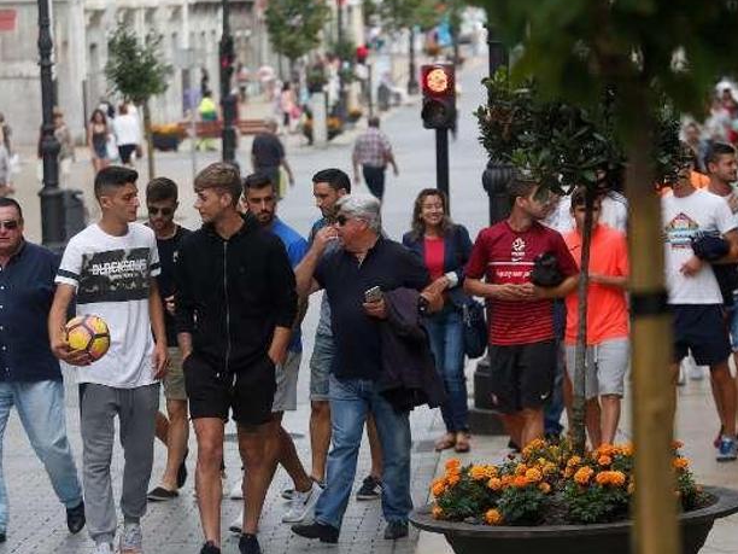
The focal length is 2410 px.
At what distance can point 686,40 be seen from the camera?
5.44 meters

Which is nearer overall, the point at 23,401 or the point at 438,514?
the point at 438,514

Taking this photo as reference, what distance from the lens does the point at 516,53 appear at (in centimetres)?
562

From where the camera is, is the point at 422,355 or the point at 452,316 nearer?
the point at 422,355

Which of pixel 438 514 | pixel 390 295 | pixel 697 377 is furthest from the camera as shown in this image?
pixel 697 377

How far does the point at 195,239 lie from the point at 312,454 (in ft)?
7.25

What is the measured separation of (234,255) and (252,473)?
3.57ft

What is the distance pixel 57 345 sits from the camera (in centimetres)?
1121

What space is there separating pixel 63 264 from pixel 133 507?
1236mm

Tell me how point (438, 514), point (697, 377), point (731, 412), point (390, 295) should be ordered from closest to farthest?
point (438, 514)
point (390, 295)
point (731, 412)
point (697, 377)

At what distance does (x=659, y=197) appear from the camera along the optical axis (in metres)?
5.61

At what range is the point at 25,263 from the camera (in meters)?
12.2

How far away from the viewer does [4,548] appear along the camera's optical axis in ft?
40.0

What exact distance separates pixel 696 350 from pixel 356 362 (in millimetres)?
2764

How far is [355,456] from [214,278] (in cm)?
133

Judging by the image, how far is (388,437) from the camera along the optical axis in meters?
12.0

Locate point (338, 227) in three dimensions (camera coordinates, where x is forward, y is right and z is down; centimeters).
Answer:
(1194, -15, -24)

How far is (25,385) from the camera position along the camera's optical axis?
12.2 metres

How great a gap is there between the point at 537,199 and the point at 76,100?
2011 inches

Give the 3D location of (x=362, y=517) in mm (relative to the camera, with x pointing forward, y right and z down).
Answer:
(12950, -36, 1289)

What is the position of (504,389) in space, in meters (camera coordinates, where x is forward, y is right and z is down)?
(13.10, 0.74, 0.61)

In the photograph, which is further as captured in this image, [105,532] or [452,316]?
[452,316]

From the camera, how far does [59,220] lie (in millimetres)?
28794
